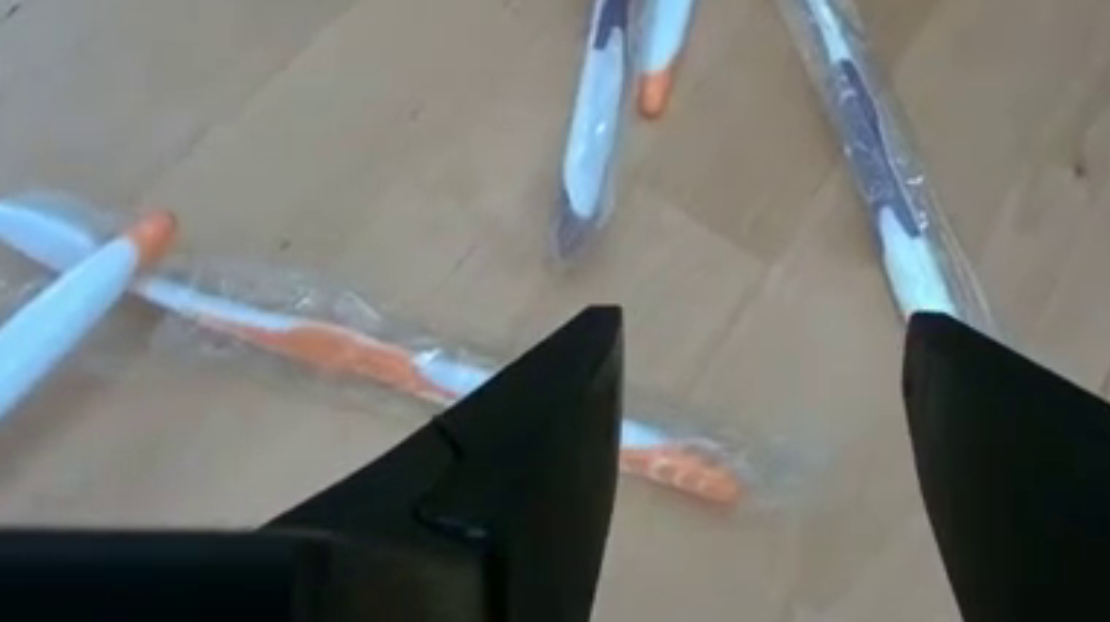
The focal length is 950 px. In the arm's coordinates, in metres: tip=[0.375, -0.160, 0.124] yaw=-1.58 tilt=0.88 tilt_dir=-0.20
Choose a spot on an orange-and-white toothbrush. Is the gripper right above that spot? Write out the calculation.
Orange-and-white toothbrush: pixel (33, 340)
Spot straight below the gripper: (595, 533)
Gap right in the picture ≈ -0.127 m
Gap up in the picture ≈ 0.034 m
Picture right, in the arm's axes = (cos(yaw), sin(yaw)) = (cos(-1.58), sin(-1.58)) = (-0.009, -1.000)
Picture up, in the arm's axes = (-sin(yaw), cos(yaw)) = (1.000, -0.009)
Move = gap right · picture right + gap up · picture up = -0.127 · (-0.009, -1.000) + 0.034 · (1.000, -0.009) = (0.035, 0.127) m
Target = tip + move = (0.375, -0.160) + (0.035, 0.127) = (0.410, -0.033) m
Length of the move = √(0.035² + 0.127²) = 0.132 m
Lined up (within 0.02 m)? 0.132 ≥ 0.02, so no
